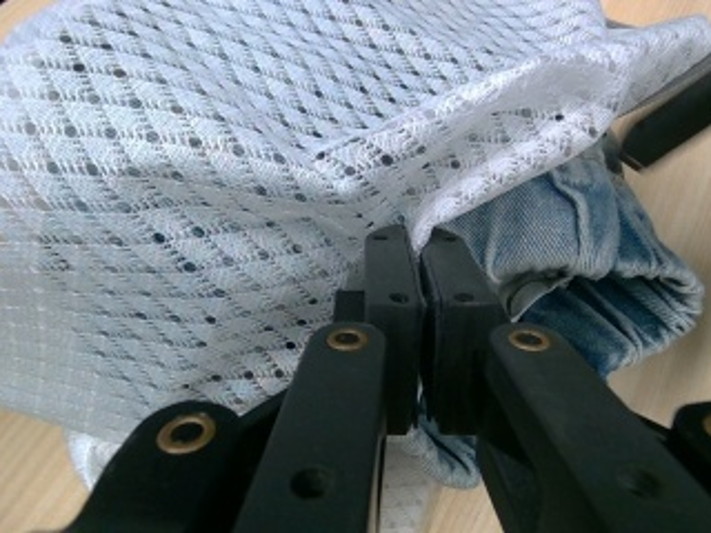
If you measured straight from point x=141, y=480 to point x=661, y=316 with a ruler, what would you get in millimetres? Answer in a sentence.
Answer: Point x=661, y=316 lies at a distance from point x=141, y=480 of about 171 millimeters.
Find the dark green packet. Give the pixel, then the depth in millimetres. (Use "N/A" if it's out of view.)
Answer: N/A
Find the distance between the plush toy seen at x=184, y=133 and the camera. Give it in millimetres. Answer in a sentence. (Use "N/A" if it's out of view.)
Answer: N/A
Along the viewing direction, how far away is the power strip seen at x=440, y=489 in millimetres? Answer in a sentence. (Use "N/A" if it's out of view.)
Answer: N/A
